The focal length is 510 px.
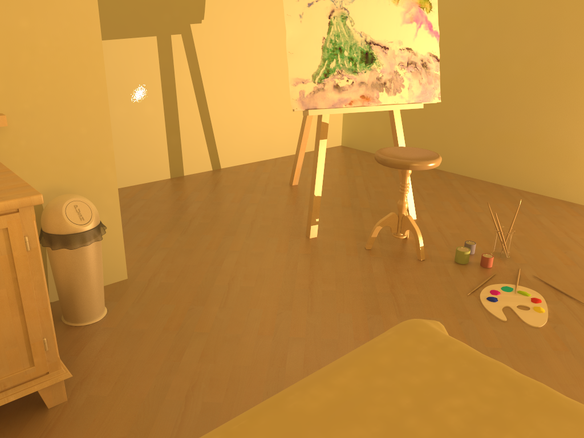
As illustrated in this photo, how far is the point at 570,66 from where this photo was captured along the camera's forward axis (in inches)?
138

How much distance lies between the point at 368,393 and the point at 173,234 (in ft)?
6.87

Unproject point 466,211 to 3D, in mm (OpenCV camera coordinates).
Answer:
(1195, -49, 3468)

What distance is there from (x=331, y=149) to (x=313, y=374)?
13.5 ft

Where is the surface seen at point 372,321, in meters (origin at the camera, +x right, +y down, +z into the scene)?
(0.34, 0.44, 2.16)

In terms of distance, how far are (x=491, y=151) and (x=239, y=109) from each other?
83.1 inches

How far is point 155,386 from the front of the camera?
1743 mm

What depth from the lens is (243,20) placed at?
4.10m

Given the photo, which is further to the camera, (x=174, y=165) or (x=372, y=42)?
(x=174, y=165)

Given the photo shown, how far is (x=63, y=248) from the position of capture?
1.93 meters

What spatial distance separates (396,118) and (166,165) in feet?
6.15

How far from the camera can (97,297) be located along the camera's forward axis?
2094 millimetres

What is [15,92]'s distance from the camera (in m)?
1.92

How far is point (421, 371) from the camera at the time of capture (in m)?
1.18

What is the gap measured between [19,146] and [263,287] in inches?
47.0

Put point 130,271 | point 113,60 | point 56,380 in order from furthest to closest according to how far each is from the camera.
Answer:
1. point 113,60
2. point 130,271
3. point 56,380

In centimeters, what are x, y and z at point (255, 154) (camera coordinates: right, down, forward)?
(-33, -59, 458)

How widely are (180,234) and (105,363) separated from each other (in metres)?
1.22

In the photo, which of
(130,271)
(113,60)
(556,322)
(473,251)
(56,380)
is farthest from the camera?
(113,60)

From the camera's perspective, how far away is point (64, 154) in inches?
82.9

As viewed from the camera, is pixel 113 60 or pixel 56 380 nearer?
pixel 56 380

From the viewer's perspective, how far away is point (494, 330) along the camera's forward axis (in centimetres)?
211

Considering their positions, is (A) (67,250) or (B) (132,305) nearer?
(A) (67,250)
